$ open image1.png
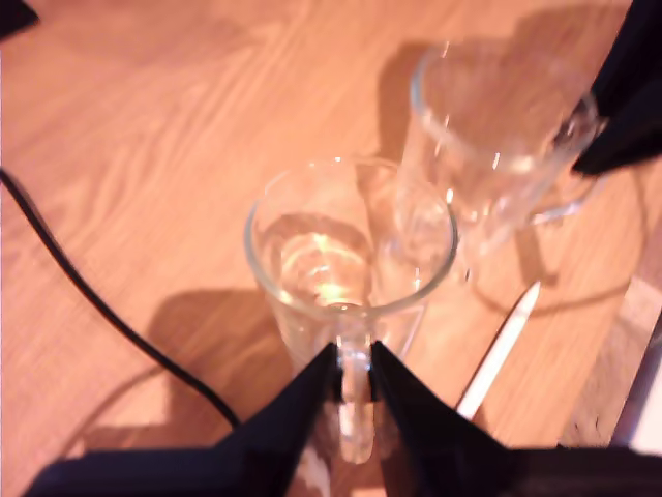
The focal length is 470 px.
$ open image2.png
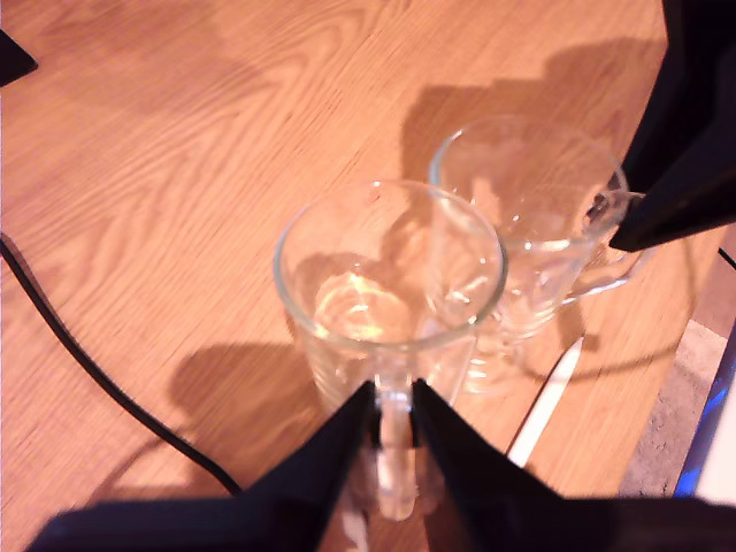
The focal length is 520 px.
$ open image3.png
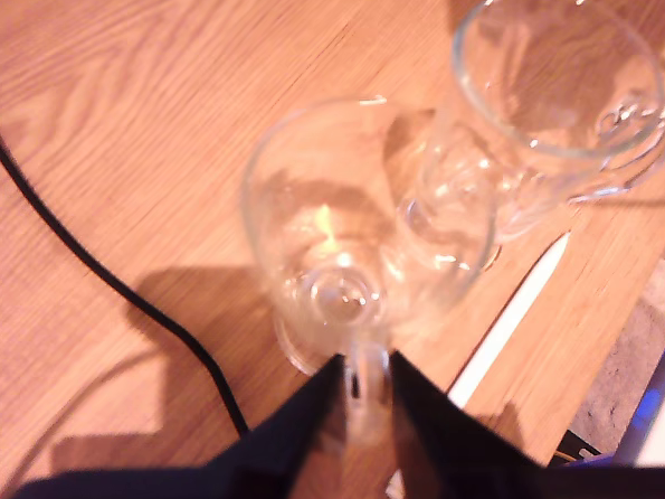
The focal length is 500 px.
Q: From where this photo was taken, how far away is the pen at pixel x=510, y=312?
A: roughly 23.1 cm
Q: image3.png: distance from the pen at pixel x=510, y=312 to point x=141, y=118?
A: roughly 20.4 cm
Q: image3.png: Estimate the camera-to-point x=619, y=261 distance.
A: roughly 24.9 cm
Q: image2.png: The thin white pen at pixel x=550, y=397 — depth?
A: roughly 25.4 cm
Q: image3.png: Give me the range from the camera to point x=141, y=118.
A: roughly 26.1 cm
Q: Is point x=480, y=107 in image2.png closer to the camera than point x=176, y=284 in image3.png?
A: no
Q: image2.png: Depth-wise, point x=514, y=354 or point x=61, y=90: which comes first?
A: point x=514, y=354
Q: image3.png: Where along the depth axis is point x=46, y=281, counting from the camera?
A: roughly 22.4 cm
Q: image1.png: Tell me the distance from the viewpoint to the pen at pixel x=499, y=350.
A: roughly 24.8 cm
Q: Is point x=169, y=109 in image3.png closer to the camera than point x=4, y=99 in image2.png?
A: yes
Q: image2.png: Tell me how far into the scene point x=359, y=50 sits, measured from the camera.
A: roughly 36.6 cm
